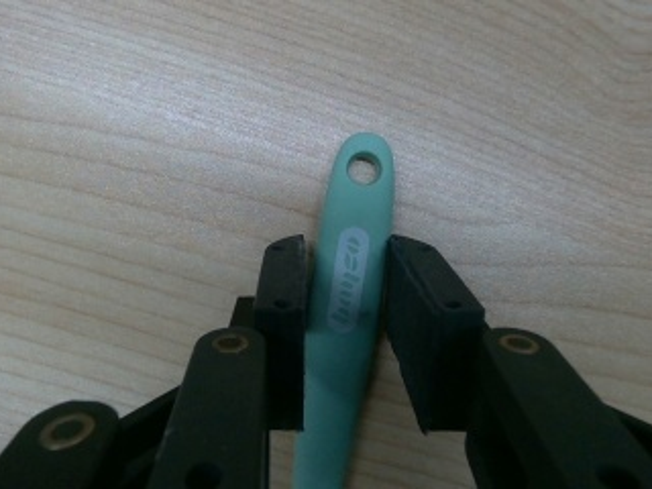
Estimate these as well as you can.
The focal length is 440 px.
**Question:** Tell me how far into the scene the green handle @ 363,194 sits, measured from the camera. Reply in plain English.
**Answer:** Somewhere near 9.8 cm.

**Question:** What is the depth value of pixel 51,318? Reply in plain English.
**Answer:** Estimated at 11.2 cm.

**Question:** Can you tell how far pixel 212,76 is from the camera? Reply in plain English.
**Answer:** The depth is 10.9 cm.

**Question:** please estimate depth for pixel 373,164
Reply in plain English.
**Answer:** Around 11.0 cm.

